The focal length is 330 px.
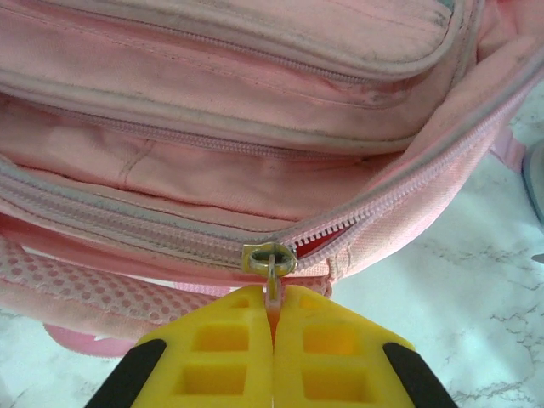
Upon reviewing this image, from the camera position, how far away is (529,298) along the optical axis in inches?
10.11

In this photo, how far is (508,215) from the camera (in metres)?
0.263

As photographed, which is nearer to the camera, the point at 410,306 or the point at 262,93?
the point at 262,93

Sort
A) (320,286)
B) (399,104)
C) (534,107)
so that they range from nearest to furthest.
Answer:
(320,286), (399,104), (534,107)

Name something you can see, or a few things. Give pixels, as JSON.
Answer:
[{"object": "slider", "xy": [269, 257]}]

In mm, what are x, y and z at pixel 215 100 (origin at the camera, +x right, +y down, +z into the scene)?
(-22, -41, 134)

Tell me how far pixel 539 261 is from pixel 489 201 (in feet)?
0.176

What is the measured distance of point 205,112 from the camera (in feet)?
0.436

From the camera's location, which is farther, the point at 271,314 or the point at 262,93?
the point at 262,93

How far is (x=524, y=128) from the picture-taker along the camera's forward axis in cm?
28.1

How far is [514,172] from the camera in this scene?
0.271m

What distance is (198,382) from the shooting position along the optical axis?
6.0 cm

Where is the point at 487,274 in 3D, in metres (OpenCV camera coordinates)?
(0.163, 0.055, 0.248)

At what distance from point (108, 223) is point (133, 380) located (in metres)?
0.053

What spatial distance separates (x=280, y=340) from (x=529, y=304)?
281mm

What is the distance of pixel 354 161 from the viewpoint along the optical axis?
0.153 m

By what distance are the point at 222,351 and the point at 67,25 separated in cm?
13.7

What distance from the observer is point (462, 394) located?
227 mm
